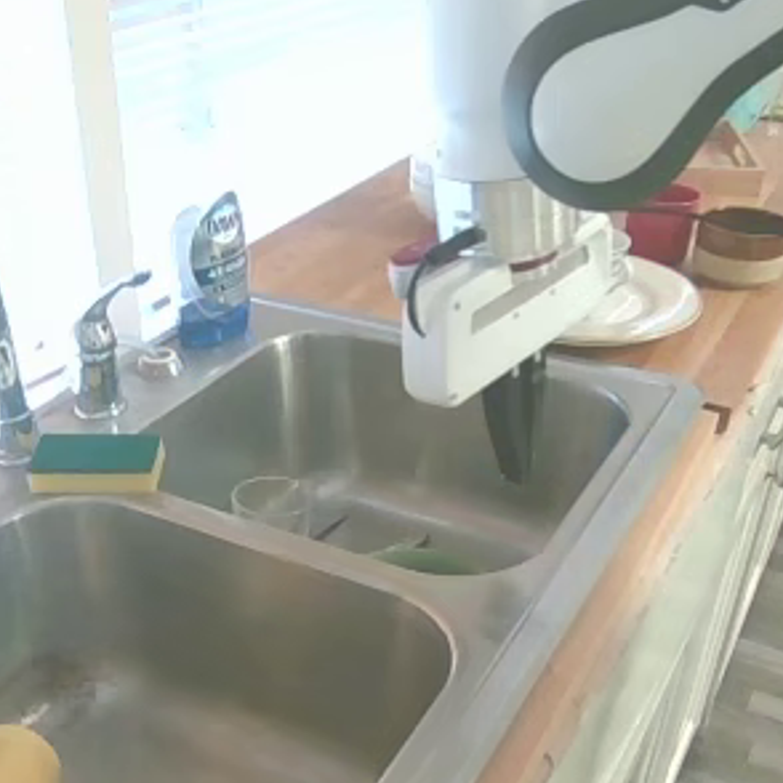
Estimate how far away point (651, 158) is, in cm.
49.9
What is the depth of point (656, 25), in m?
0.474
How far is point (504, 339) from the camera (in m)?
0.679
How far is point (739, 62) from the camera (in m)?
0.469
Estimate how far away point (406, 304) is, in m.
0.629
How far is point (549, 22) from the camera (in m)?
0.502
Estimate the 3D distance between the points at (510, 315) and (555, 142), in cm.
17.7
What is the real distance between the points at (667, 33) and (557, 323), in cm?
26.4
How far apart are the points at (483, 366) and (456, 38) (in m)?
0.192
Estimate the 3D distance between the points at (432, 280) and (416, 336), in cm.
3.5
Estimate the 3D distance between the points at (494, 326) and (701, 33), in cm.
22.6
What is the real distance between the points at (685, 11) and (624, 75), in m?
0.035
